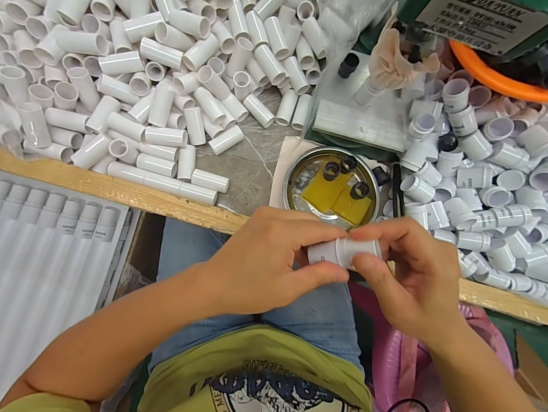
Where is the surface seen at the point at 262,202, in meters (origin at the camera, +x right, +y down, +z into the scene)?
(-0.016, -0.005, 0.345)

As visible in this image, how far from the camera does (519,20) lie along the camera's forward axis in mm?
150

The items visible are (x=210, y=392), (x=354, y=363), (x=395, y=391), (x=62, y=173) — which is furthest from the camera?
(x=395, y=391)

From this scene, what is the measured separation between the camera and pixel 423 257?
184mm

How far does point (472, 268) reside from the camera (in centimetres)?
33.0

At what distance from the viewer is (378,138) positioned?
322 millimetres

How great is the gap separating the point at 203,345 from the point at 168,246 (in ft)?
0.632

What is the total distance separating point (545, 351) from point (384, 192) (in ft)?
6.209

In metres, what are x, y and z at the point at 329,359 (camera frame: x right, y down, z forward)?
(0.087, 0.240, 0.393)

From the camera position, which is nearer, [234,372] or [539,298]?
[234,372]

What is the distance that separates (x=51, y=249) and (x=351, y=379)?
534mm

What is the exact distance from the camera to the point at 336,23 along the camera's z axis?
0.322 m

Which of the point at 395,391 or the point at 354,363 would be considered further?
the point at 395,391

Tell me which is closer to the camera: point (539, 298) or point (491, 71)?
point (491, 71)

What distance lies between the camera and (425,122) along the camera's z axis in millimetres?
305

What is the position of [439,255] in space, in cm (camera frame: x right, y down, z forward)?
(12.1, 3.6, 18.4)

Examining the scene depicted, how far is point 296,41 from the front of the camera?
334 mm

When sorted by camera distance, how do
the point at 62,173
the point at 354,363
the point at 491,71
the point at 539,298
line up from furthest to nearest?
the point at 354,363 → the point at 539,298 → the point at 62,173 → the point at 491,71

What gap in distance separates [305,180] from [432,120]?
0.171 metres

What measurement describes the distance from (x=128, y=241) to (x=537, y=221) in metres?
0.654

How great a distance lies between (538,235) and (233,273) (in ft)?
1.349

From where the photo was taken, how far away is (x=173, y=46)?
291 mm

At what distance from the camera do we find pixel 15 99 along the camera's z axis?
28.8 cm
